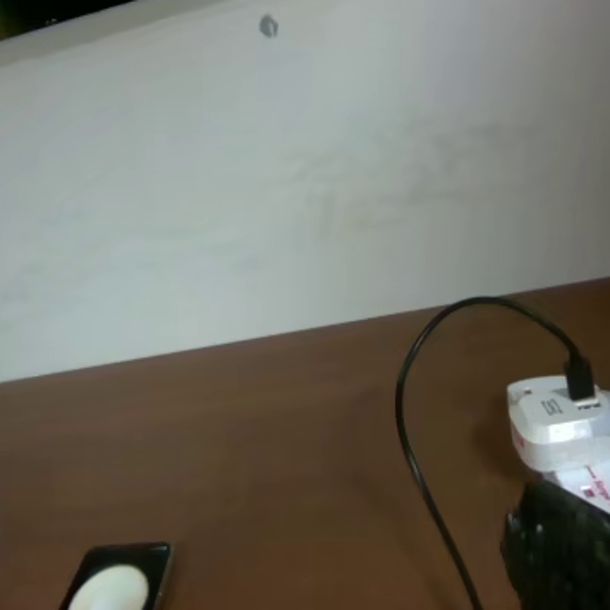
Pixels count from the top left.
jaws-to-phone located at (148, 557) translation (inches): left: 3.1, down: 10.6, forward: 8.6
